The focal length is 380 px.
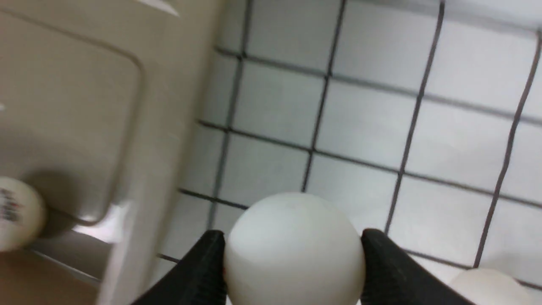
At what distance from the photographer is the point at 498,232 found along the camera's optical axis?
20.2 centimetres

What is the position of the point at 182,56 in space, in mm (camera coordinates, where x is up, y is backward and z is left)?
(59, -222, 56)

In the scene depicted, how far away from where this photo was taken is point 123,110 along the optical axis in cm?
23.0

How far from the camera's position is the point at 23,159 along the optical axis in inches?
9.53

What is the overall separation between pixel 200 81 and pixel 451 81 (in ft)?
0.449

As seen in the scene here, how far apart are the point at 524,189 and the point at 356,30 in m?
0.120

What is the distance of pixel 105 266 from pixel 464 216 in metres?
0.210

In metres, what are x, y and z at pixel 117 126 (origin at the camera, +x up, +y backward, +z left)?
(0.019, -0.231, 0.097)

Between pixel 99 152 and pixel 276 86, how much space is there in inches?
4.51

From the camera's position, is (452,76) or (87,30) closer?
(452,76)

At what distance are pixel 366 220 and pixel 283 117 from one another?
0.073 metres

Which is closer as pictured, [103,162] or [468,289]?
[468,289]

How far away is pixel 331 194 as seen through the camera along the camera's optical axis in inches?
8.46

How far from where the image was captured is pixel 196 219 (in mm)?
228

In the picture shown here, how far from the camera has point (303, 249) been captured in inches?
3.97

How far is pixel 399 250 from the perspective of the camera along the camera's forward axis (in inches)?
4.00

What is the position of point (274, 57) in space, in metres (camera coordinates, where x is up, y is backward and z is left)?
(0.057, -0.215, 0.003)

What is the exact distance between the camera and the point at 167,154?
0.228 m

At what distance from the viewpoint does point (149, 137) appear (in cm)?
22.8
